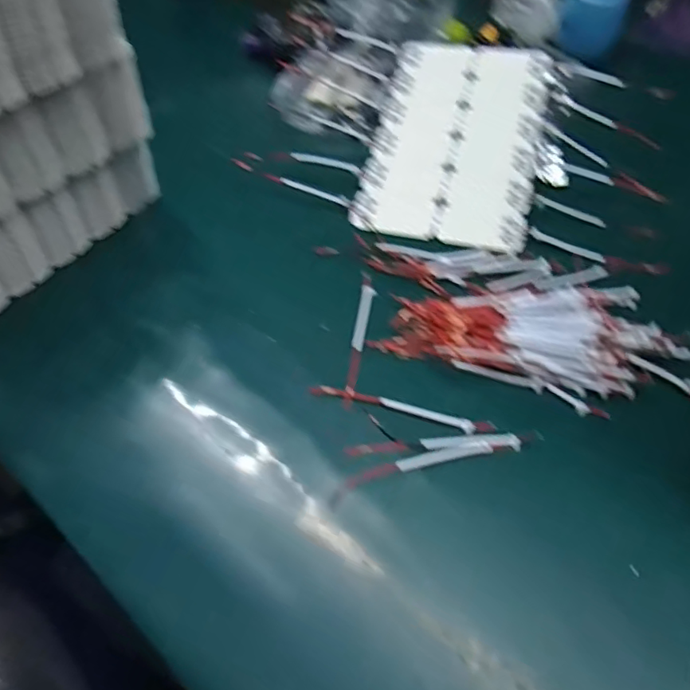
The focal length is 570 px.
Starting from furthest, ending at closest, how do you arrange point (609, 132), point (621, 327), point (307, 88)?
point (307, 88) → point (609, 132) → point (621, 327)

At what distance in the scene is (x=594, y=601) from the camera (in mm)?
384

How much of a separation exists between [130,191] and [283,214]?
16.3 cm

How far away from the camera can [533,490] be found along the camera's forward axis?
0.43 m

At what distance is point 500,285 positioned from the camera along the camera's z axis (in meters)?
0.55

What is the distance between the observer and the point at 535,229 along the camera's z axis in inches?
23.08

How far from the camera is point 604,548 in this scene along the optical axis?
40.3 cm

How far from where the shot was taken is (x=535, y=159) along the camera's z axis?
64.1 centimetres

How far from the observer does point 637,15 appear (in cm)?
85.3

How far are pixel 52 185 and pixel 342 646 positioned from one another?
0.46 meters

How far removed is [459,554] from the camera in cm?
39.2

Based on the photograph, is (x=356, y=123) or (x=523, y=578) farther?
(x=356, y=123)

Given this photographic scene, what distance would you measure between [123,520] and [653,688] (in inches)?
14.57

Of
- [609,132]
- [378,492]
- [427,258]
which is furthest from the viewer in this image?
[609,132]

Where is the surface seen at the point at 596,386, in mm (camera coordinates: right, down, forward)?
(208, 35, 472)

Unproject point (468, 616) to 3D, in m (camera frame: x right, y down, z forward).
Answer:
(0.081, 0.177, 0.371)

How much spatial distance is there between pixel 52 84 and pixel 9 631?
752 millimetres

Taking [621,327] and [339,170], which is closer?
[621,327]

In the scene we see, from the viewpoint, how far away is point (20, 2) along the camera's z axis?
413mm

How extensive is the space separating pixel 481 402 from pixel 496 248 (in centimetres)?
18.4

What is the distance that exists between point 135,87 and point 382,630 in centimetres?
50.4

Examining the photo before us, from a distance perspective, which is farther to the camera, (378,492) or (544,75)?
(544,75)

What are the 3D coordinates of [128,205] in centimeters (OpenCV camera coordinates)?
(-23.2, -15.0, 61.1)
